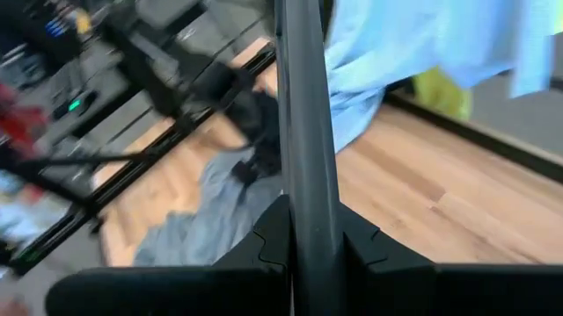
What depth does the camera see the bar @ x=303, y=167 at?
A. 12.1 centimetres
B. 3.1 centimetres
C. 7.7 centimetres
D. 4.9 centimetres
Answer: C
I'm trying to figure out if the spot at x=428, y=105 or the spot at x=455, y=255 is closer to the camera. Which?
A. the spot at x=455, y=255
B. the spot at x=428, y=105
Answer: A
Determine the additional camera distance of the spot at x=122, y=96 over the spot at x=458, y=260.
A. 34.1 centimetres
B. 61.7 centimetres
C. 201.9 centimetres
D. 111.6 centimetres
Answer: B
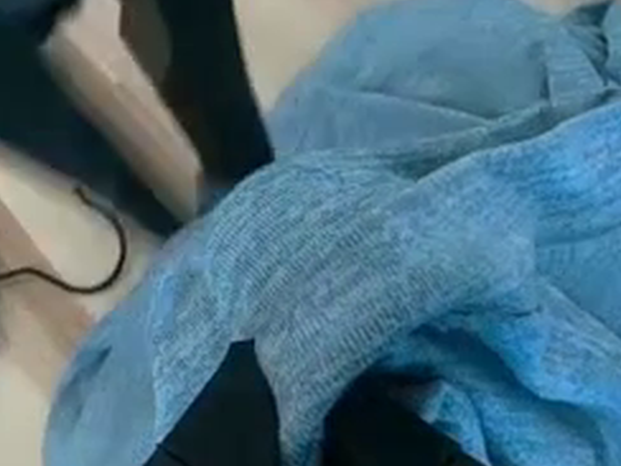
What depth does the camera see the grey T-shirt @ x=355, y=355 at?
A. 92.0 centimetres
B. 43.0 centimetres
C. 9.4 centimetres
D. 20.1 centimetres
Answer: C
I'm trying to figure out if the spot at x=314, y=375 or the spot at x=556, y=230 is closer to the camera. Which?
A. the spot at x=314, y=375
B. the spot at x=556, y=230
Answer: A
